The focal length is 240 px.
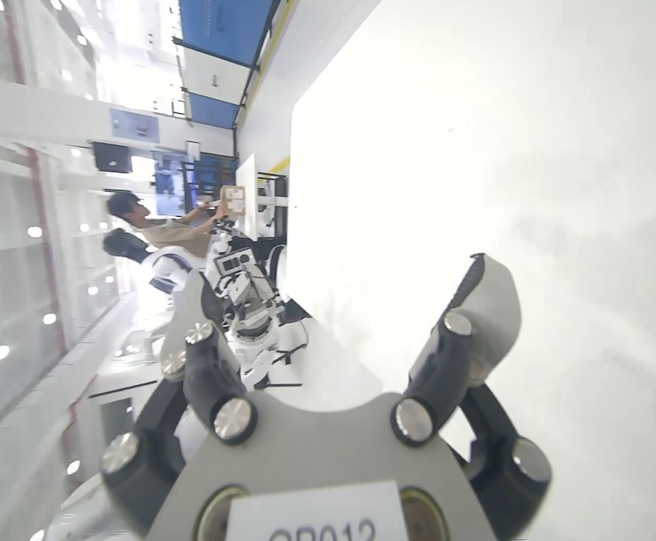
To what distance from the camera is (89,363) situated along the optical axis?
4.01m

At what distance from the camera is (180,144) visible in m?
4.16

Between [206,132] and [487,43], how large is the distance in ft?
17.43

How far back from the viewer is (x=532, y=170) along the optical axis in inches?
7.14

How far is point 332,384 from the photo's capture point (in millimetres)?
2112

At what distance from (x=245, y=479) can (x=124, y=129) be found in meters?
5.39

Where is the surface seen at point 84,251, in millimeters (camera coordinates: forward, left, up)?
(4423, 4313, 362)

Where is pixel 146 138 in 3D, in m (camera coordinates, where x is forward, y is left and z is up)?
(3.914, 2.986, 2.205)

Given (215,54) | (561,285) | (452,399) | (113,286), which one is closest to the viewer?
(452,399)

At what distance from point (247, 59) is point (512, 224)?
13.217 feet

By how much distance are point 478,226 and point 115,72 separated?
18.706ft

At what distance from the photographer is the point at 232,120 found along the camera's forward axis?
13.803 feet

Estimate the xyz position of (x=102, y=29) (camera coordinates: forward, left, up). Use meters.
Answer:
(3.232, 3.194, 3.435)

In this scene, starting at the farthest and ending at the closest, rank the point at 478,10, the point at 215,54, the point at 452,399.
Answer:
the point at 215,54
the point at 478,10
the point at 452,399

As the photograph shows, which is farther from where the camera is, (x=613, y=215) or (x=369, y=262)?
(x=369, y=262)

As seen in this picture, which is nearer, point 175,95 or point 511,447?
point 511,447

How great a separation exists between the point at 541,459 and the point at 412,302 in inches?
10.50

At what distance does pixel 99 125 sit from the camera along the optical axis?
11.762 ft

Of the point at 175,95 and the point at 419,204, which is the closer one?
the point at 419,204

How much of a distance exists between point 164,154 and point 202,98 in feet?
3.73

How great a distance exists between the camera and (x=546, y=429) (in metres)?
0.19

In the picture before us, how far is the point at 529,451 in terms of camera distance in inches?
2.56

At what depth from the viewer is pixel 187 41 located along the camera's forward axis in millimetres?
2688
